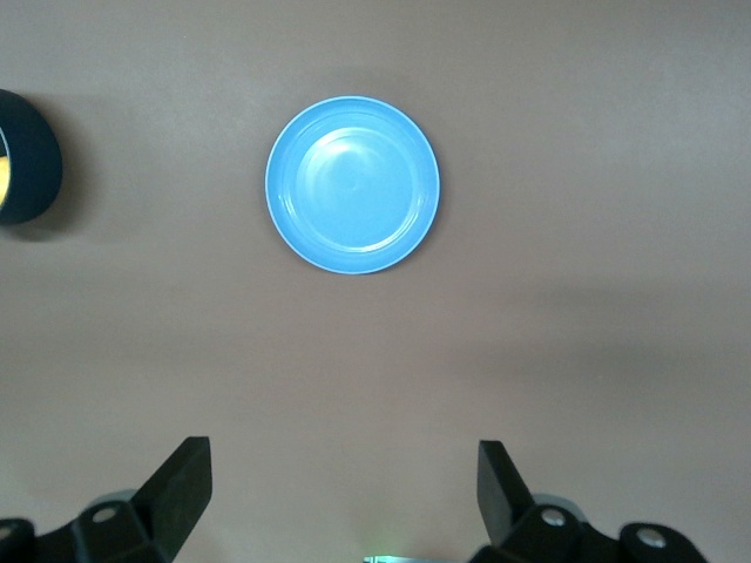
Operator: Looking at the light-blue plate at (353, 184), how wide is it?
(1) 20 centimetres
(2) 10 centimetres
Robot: 1
